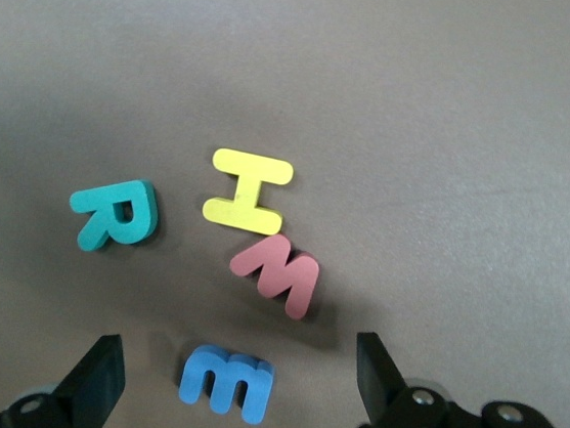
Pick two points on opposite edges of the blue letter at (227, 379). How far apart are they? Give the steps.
Physical size ≈ 2.4 cm
Edge pixels: (217, 412), (235, 355)
Apparent size = √((235 - 217)² + (412 - 355)²) = 60 px
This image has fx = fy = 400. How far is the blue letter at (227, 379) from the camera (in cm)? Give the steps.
Distance from the camera = focal length · physical size / apparent size = 400 · 2.4 / 60 = 16.0 cm
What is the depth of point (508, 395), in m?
0.157
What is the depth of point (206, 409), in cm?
17.0
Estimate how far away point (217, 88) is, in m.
0.163
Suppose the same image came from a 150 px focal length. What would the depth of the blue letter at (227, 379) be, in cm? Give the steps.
Distance from the camera = focal length · physical size / apparent size = 150 · 2.4 / 60 = 6.0 cm
